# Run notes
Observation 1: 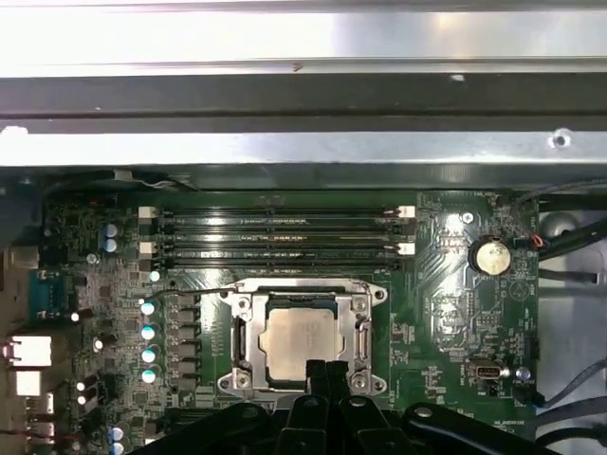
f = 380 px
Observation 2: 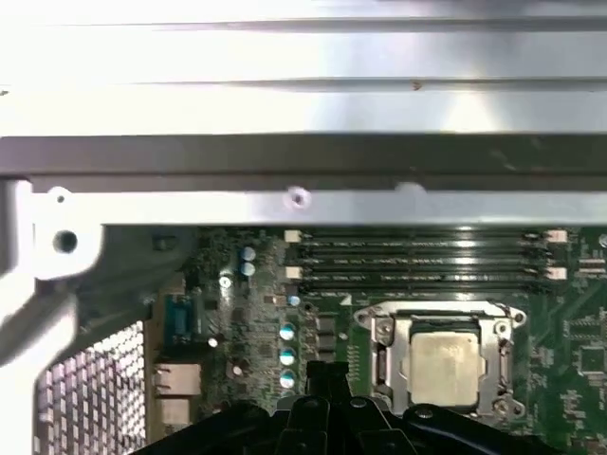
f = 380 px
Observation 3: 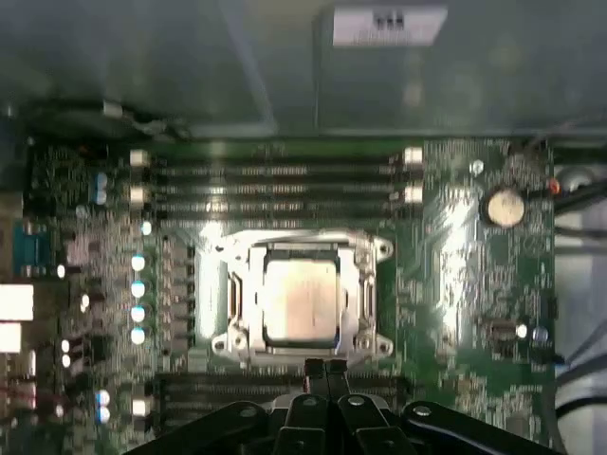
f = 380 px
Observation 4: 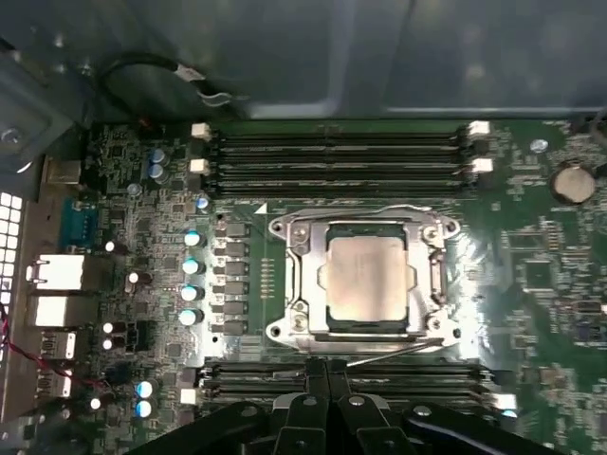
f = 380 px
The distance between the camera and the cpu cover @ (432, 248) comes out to twenty centimetres.
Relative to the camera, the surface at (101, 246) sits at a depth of twenty-one centimetres.
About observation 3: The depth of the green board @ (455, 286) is twenty-one centimetres.
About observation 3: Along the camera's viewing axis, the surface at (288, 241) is twenty-one centimetres out.
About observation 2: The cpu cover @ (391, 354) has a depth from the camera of twenty-two centimetres.
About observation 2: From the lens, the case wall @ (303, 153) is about eight centimetres away.
